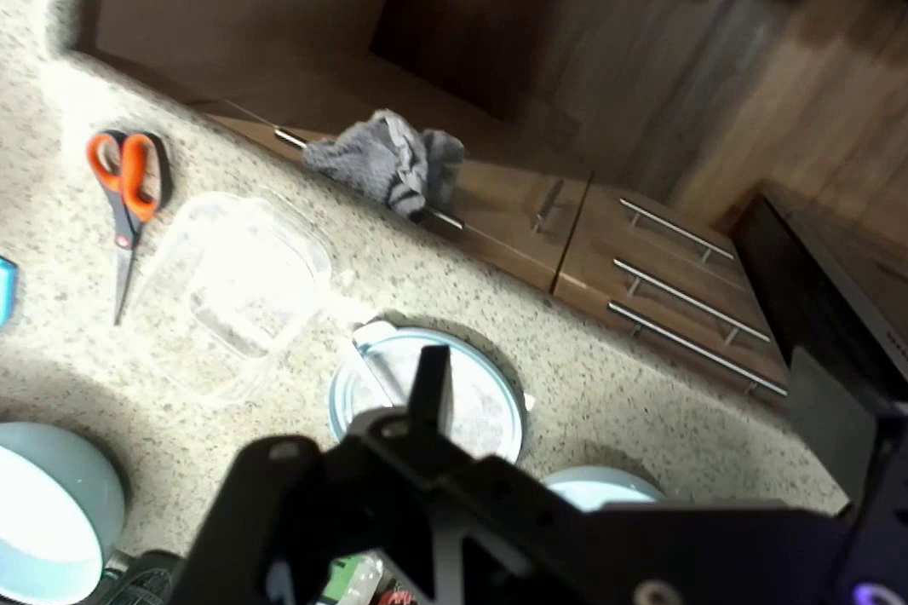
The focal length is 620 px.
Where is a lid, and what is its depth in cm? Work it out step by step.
Position in the image: (233, 286)
Edges: (159, 247), (291, 340)
Apparent size = sqrt((291 - 159)**2 + (340 - 247)**2) = 161 px
Real size ~ 14.7 cm
Depth = focal length * real size / apparent size = 620 * 14.7 / 161 = 56.6 cm
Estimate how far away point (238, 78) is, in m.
0.777
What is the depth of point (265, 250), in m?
0.558
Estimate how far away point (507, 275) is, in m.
0.539
